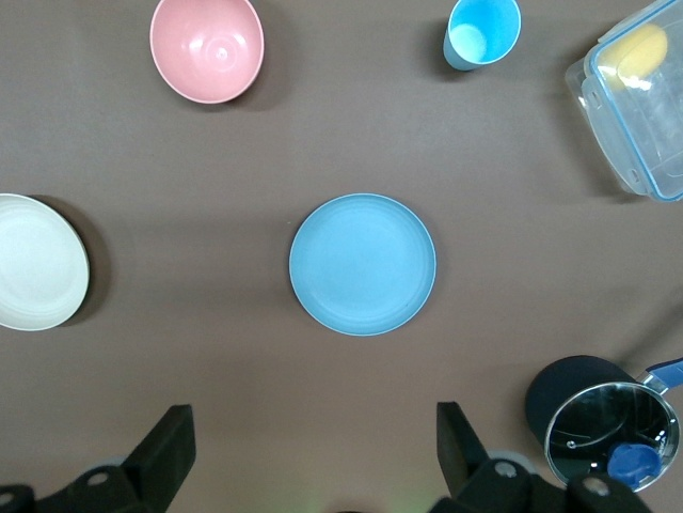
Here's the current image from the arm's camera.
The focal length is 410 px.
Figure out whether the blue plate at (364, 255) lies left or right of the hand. Right.
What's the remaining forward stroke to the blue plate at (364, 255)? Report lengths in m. Around 0.42 m forward.
